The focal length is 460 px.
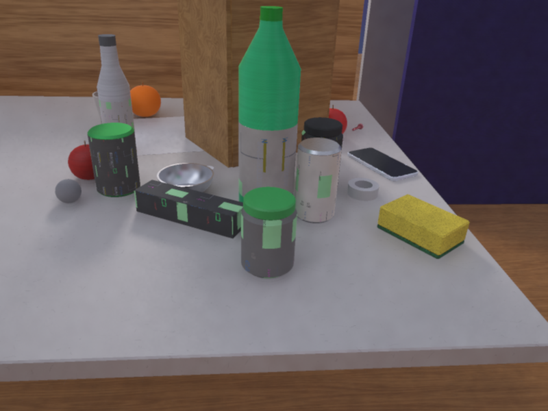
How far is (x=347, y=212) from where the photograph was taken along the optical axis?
76.9 centimetres

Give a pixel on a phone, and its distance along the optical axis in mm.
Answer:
(383, 164), 933 mm

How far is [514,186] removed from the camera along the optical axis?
6.833 ft

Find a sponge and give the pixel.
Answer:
(422, 225)

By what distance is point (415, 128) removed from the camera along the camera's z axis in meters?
1.911

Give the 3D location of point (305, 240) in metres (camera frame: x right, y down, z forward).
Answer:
(0.046, 0.053, 0.687)

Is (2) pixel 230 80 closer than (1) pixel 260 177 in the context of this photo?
No

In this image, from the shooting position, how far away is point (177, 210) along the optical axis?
2.317 ft

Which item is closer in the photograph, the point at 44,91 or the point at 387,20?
the point at 44,91

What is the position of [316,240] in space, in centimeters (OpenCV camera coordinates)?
(6.3, 5.2, 69.0)

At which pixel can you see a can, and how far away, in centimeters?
(114, 159), 75.0 centimeters

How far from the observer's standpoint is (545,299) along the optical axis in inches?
60.29

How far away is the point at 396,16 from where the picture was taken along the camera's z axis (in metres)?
2.173

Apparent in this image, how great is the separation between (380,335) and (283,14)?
23.31 inches

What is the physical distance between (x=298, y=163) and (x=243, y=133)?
0.097 m

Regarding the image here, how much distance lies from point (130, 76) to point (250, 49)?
2.959 feet

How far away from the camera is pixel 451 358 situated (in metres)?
0.515

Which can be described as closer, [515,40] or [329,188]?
[329,188]

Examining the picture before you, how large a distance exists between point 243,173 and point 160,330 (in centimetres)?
27.5

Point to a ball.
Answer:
(68,190)

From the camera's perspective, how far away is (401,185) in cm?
86.8
